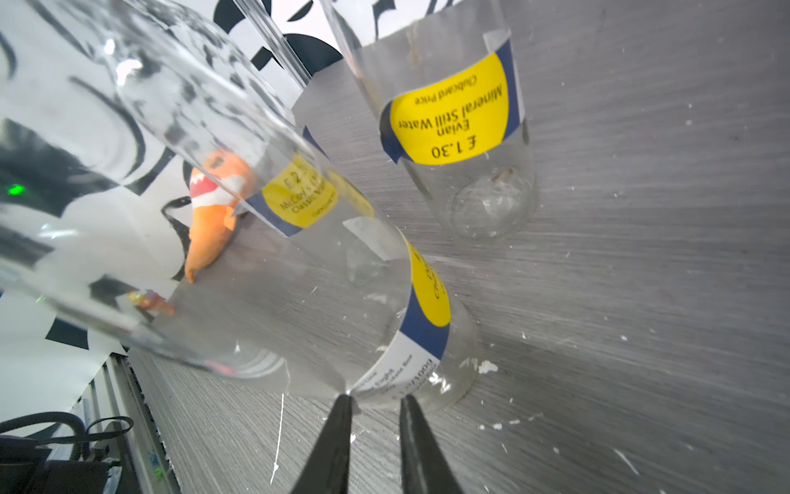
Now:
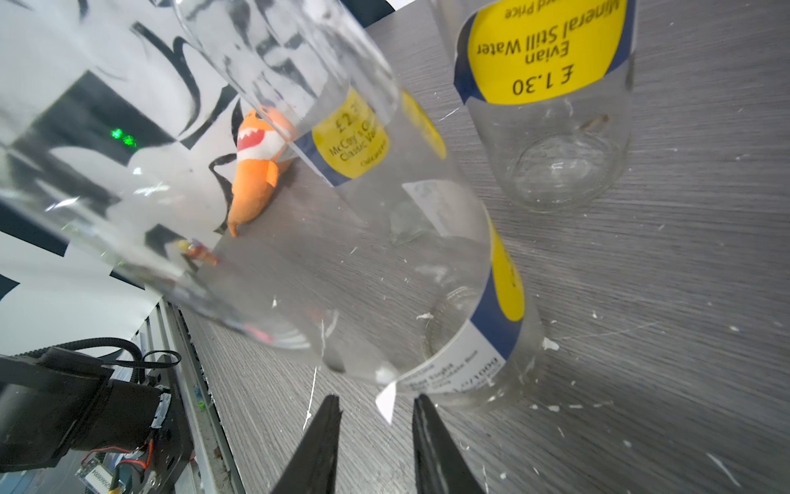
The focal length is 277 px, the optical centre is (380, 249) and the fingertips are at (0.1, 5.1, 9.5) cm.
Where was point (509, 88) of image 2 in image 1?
[429, 153]
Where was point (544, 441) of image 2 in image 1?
[491, 458]
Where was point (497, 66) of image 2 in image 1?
[416, 137]
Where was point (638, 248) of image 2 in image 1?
[552, 274]
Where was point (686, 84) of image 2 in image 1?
[576, 134]
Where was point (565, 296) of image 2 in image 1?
[500, 320]
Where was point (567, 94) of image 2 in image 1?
[475, 156]
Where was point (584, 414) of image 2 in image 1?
[521, 428]
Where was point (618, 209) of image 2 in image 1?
[535, 240]
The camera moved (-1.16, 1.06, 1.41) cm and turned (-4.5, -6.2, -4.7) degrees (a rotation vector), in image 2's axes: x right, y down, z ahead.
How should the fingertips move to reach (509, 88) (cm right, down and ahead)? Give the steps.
In image 1: (429, 153)
Lens distortion: small, but non-square pixels can throw off triangulation
Estimated depth ≈ 11.1 cm
Right of the camera ≈ 5.2 cm
Down from the camera ≈ -6.0 cm
From the fingertips = (right, down, depth) − fingertips = (5.2, -6.0, 11.1) − (0.1, 5.1, 9.5) = (5.1, -11.1, 1.6) cm
Between the fingers? no
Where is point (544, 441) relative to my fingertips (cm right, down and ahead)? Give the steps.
In image 1: (491, 458)
Lens distortion: small
Without the rotation = (491, 458) rotated by (4.5, 6.2, 4.7) degrees = (503, 444)
Shift in x = 503 − 544 = -41 px
Pixels from centre = 503 − 380 = 123 px
Depth = (focal length × move right − pixels from centre × move ahead) ÷ shift = (277 × (-1.16) − 123 × 1.41) ÷ (-41) = (-321.32 − 173.43) ÷ (-41) = -494.75 ÷ (-41) = 12.1 cm
Right of the camera ≈ 7.3 cm
Down from the camera ≈ 7.9 cm
From the fingertips = (right, down, depth) − fingertips = (7.3, 7.9, 12.1) − (0.1, 5.1, 9.5) = (7.2, 2.8, 2.6) cm
Between the fingers? no
